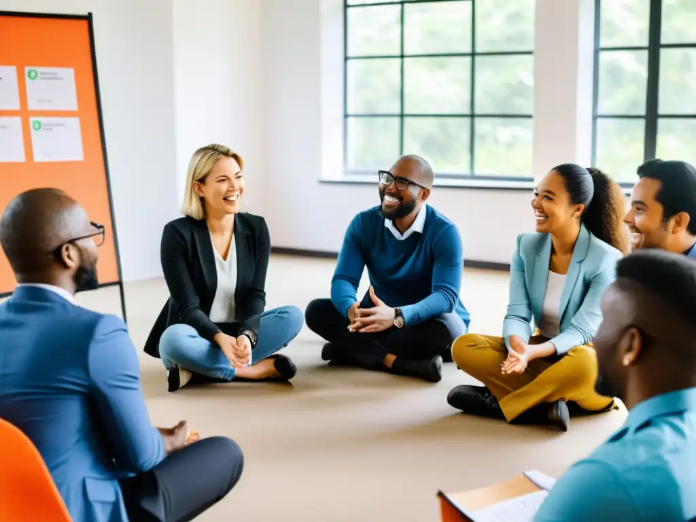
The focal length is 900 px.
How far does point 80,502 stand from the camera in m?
1.78

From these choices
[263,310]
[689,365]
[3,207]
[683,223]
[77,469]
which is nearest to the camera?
[689,365]

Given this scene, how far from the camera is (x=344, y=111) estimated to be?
8.22 metres

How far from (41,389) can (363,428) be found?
6.16 feet

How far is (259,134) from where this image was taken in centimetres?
823

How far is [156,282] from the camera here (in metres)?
6.89

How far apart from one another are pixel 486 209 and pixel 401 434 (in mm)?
4120

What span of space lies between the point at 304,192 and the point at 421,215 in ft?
13.4

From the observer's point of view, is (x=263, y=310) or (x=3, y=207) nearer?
(x=263, y=310)

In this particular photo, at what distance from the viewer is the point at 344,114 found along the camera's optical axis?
8.22 metres

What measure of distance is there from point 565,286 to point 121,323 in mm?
2094

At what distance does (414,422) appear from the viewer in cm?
349

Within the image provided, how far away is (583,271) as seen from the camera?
11.2ft

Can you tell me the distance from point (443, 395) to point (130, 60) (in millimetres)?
4110

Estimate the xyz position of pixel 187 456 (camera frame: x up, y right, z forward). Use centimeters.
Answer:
(-46, -38, 212)

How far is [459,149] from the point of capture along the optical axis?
25.1 ft

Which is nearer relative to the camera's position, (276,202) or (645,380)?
(645,380)

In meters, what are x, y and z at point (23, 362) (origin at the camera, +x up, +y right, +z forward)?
(-0.19, -0.61, 1.71)

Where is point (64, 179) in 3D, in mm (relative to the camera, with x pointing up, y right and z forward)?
(484, -1677, 5340)

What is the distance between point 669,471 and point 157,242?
247 inches

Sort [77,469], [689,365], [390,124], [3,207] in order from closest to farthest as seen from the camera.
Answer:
[689,365]
[77,469]
[3,207]
[390,124]

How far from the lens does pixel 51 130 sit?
531 centimetres

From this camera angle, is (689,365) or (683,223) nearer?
(689,365)
